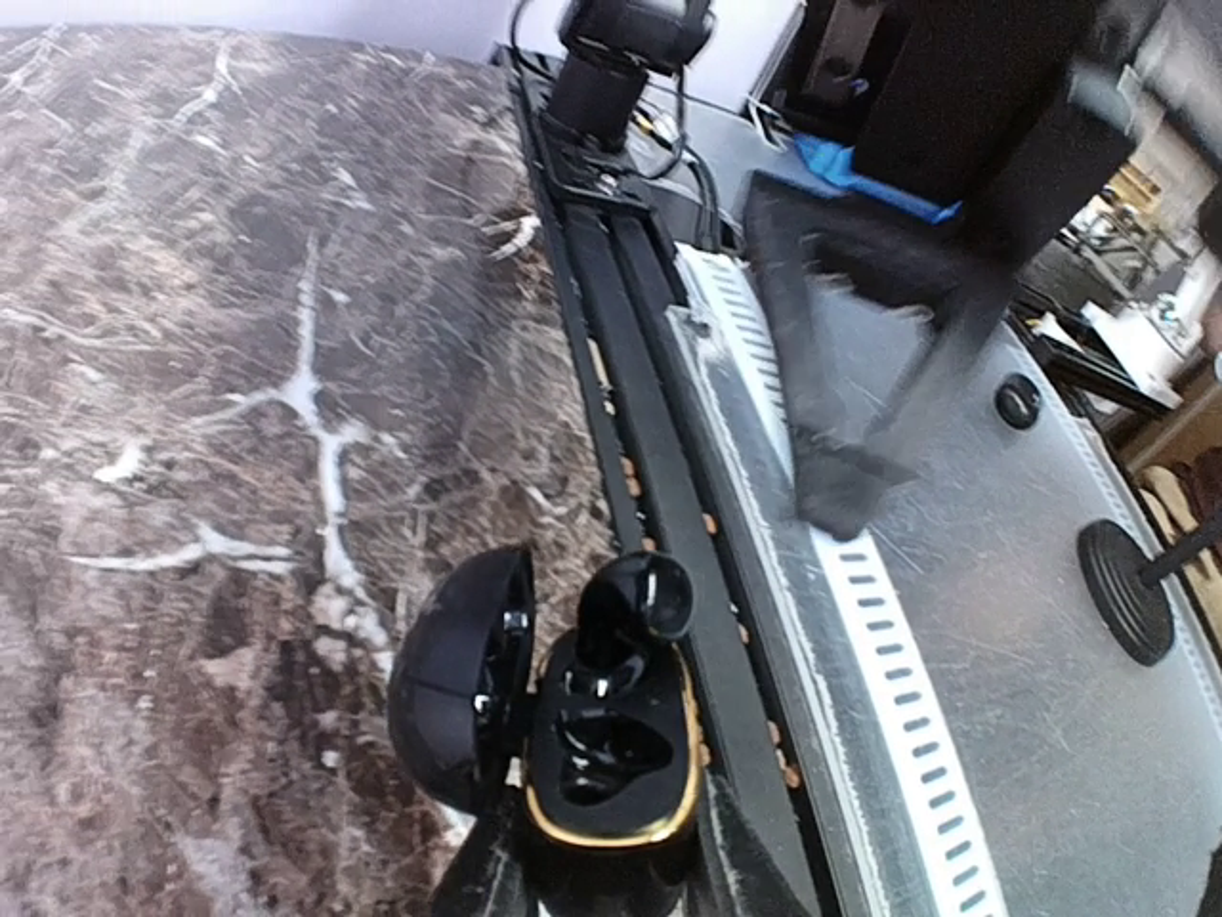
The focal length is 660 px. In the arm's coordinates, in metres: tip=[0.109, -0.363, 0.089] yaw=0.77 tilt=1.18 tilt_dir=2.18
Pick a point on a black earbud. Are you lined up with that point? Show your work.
Black earbud: at (634, 610)
Where the gripper would land if lowered vertically: (611, 808)
Gap right in the image ~ -0.003 m
Gap up in the image ~ 0.026 m
Image right, in the arm's axes = (cos(yaw), sin(yaw)) = (cos(0.77), sin(0.77)) = (0.718, 0.696)
Image up, in the arm's axes = (-sin(yaw), cos(yaw)) = (-0.696, 0.718)
Move = gap right * image right + gap up * image up = -0.003 * (0.718, 0.696) + 0.026 * (-0.696, 0.718) = (-0.020, 0.017) m
New position = tip + move = (0.109, -0.363) + (-0.020, 0.017) = (0.089, -0.346) m
Length of the move = sqrt((-0.020)**2 + 0.017**2) = 0.026 m
Lined up (within 0.02 m)? 0.026 >= 0.02, so no
